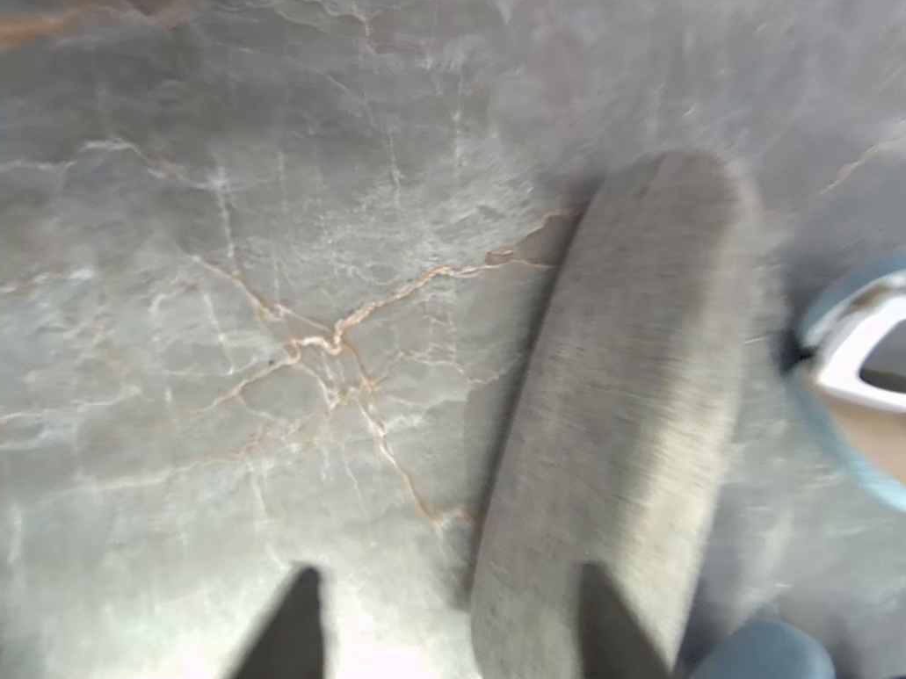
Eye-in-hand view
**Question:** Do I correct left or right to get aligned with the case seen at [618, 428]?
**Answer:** Right

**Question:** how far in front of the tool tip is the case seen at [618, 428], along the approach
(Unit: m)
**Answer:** 0.060 m

